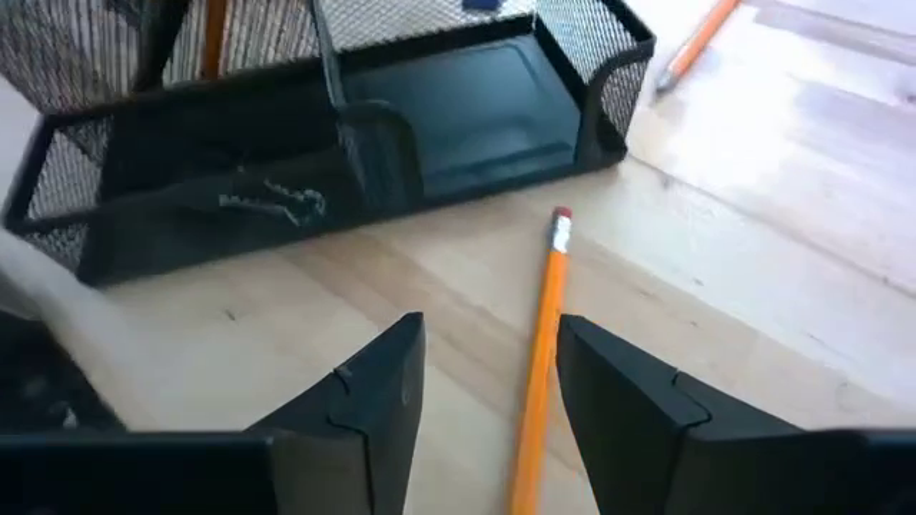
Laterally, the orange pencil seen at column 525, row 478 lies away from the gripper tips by 0.8 cm right.
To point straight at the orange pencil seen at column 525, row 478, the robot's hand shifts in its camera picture down.
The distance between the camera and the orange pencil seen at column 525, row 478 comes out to 12.4 cm.
